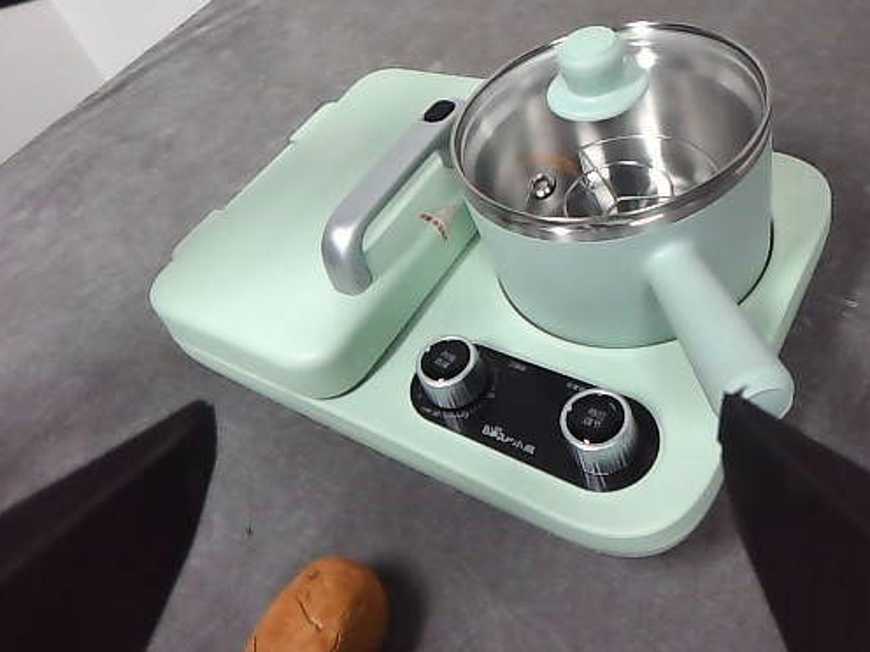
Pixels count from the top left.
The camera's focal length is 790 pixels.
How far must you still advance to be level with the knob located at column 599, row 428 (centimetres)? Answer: 19.4 cm from the fingertips.
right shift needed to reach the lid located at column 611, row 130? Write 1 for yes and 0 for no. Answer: 1
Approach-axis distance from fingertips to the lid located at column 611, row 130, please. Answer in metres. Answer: Still 0.287 m.
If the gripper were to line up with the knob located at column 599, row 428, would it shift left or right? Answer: My answer: right.
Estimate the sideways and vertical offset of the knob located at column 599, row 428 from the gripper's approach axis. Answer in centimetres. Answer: Move 5.9 cm to the right and 13.7 cm down.
